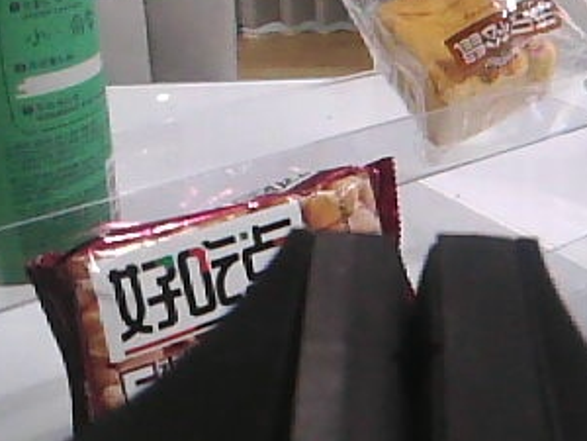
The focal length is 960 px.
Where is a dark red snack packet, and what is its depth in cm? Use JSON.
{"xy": [128, 298], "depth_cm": 32.7}
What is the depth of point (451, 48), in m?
0.462
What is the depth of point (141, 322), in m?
0.328
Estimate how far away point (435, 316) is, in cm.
9.5
